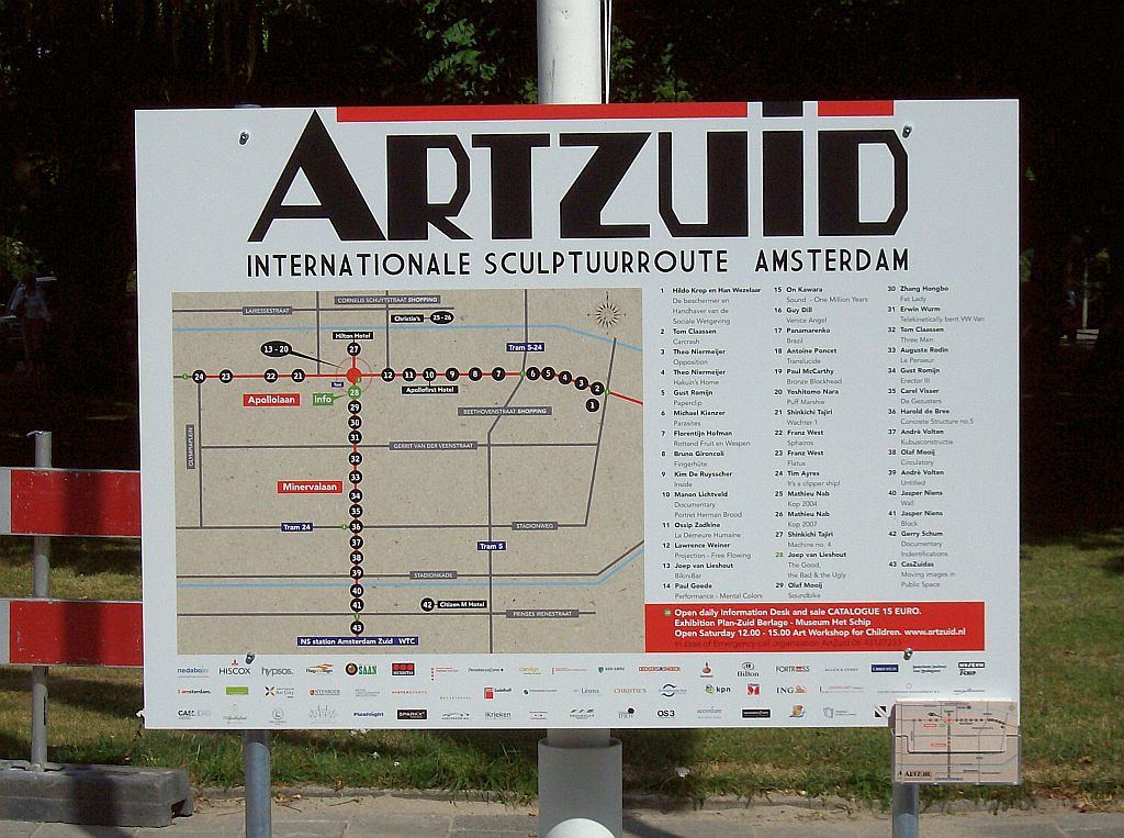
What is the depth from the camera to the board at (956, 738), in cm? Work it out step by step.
Opposite edges: (892, 743), (1020, 743)
Physical span across the line of sight ≈ 23.5 cm
Span in the image = 1020 - 892 = 128 px
Focal length ≈ 3230 px
Depth = focal length × physical span / span in the image = 3230 × 23.5 / 128 = 593.0 cm
